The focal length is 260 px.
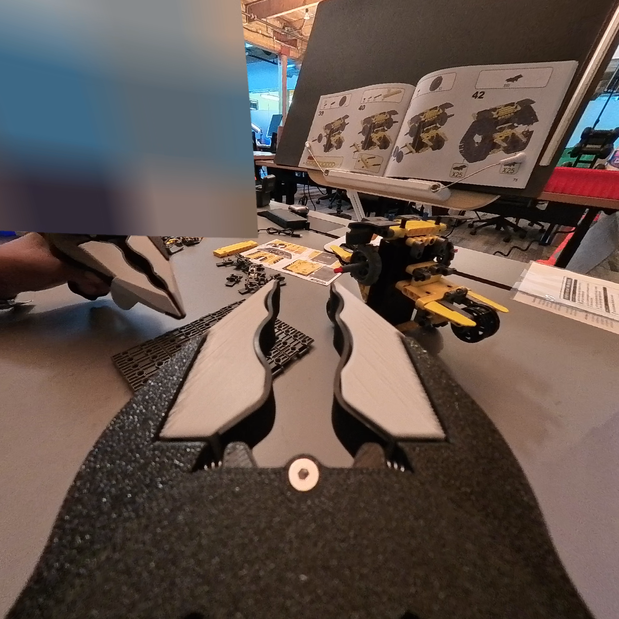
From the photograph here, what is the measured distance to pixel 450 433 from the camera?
6.4 centimetres

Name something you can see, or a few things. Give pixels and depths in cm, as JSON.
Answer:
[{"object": "mat", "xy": [161, 348], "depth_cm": 25.2}, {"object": "open instruction booklet", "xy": [435, 123], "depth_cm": 34.4}, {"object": "printed paper", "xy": [576, 298], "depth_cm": 40.6}]

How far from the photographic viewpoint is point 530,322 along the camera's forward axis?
341mm

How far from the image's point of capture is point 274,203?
88.6cm

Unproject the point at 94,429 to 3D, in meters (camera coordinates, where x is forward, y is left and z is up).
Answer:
(0.188, 0.155, -0.087)

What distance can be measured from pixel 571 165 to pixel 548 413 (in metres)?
2.231

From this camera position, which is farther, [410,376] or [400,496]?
[410,376]

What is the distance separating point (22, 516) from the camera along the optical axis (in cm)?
14.4

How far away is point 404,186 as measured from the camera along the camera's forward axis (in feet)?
1.221

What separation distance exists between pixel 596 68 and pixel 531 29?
8.3cm

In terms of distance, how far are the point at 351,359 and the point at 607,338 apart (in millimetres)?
421

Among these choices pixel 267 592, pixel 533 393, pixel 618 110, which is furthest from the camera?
pixel 618 110

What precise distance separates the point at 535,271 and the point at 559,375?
0.319 metres

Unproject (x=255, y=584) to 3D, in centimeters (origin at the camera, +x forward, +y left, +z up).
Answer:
(3.9, 0.8, -4.1)

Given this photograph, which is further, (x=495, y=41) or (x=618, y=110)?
(x=618, y=110)

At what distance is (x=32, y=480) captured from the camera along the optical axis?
159 mm

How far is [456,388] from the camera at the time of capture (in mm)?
75

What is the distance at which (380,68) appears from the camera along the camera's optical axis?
0.401 metres
